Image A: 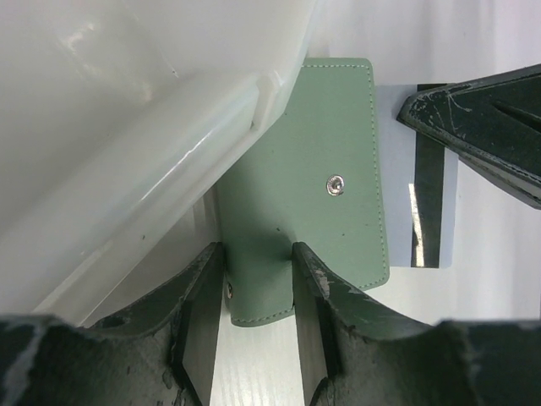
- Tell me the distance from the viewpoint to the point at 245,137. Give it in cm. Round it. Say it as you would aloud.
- Eleven centimetres.
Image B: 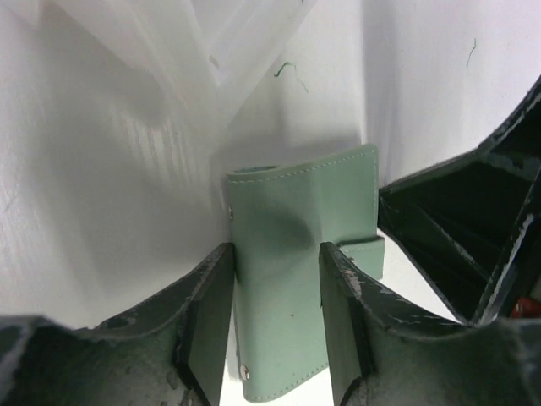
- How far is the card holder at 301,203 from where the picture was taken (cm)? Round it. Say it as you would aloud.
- Fourteen centimetres.
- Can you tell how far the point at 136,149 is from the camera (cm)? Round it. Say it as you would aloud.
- Twelve centimetres.
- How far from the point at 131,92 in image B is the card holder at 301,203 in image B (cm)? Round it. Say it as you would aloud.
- Seven centimetres.
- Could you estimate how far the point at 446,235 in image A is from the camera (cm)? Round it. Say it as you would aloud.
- Seventeen centimetres.
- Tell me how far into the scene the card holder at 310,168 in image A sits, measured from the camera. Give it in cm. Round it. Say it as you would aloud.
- Fifteen centimetres.
